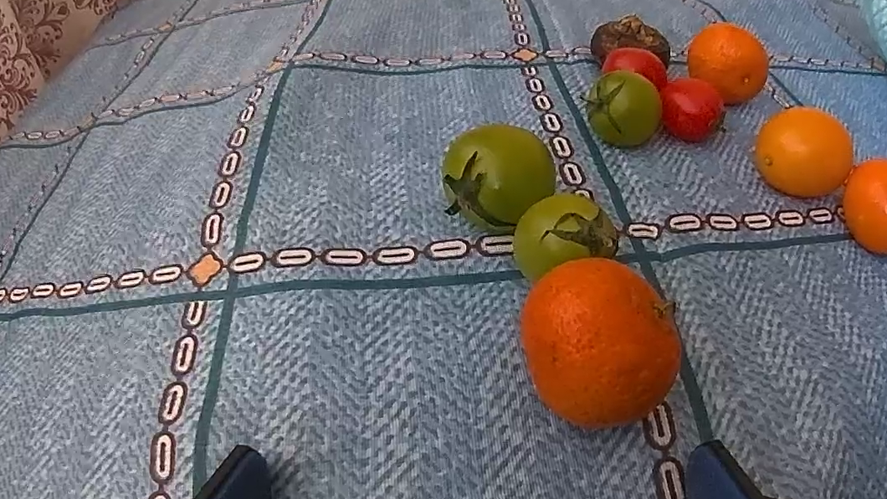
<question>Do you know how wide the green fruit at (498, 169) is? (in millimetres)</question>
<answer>33mm</answer>
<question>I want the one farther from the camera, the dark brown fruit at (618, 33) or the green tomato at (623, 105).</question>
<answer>the dark brown fruit</answer>
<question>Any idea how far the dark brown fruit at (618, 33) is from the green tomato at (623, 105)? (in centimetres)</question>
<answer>7.0cm</answer>
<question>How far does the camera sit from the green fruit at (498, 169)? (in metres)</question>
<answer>0.141m</answer>
